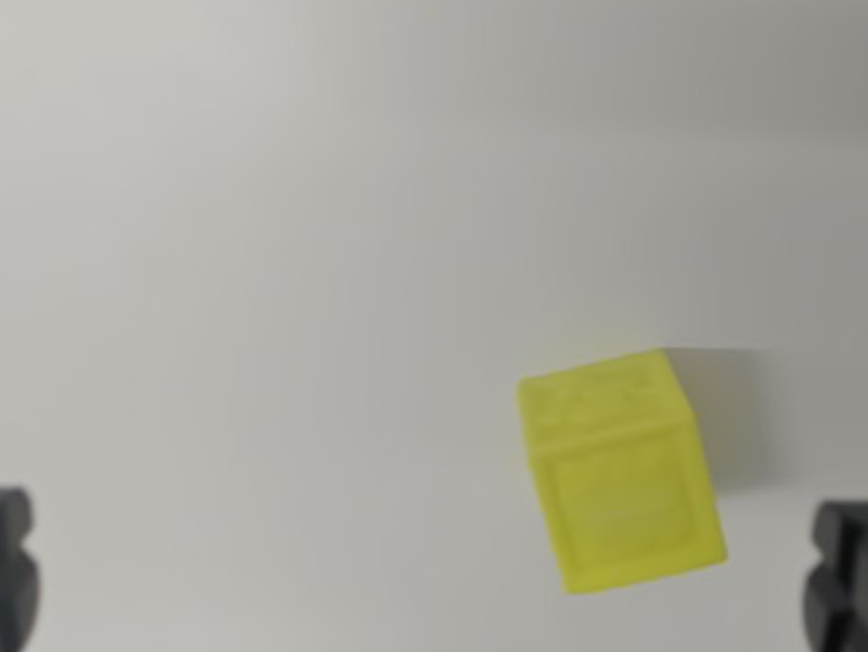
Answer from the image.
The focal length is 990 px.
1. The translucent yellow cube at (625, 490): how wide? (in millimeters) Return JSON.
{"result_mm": 53}
